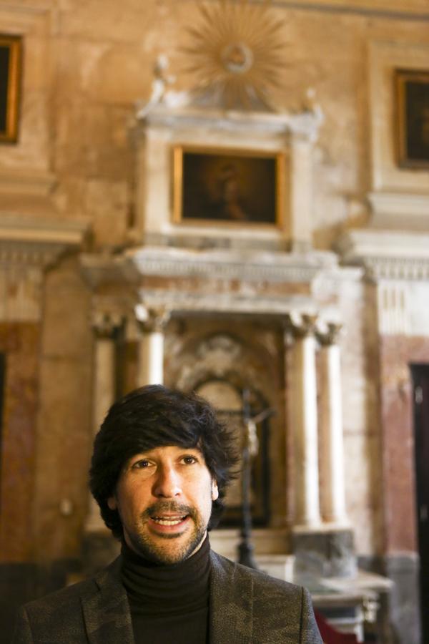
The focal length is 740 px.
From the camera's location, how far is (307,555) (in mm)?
7223

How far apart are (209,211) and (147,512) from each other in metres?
6.14

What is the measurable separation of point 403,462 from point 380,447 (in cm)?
29

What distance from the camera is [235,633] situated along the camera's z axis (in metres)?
1.75

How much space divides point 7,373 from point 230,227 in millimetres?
2779

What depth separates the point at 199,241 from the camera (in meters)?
7.52

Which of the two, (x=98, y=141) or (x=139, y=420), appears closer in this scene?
(x=139, y=420)

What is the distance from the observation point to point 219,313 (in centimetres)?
755

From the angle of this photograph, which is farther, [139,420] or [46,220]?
[46,220]

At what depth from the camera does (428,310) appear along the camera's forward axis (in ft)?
27.5

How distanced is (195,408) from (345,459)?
21.0 ft

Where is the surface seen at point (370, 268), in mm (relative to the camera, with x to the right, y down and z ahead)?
(1735, -594, 8297)

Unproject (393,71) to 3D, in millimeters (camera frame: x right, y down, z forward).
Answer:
(2122, -2961, 8812)

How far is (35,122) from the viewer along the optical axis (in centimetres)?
812

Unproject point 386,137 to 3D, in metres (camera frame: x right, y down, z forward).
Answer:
(2.00, -2.14, 8.65)

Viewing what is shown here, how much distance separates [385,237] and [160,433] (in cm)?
684

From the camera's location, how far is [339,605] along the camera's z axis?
634 centimetres

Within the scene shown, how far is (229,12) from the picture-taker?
28.1ft

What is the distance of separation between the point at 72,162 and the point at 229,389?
302 cm

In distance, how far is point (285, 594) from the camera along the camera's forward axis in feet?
6.10
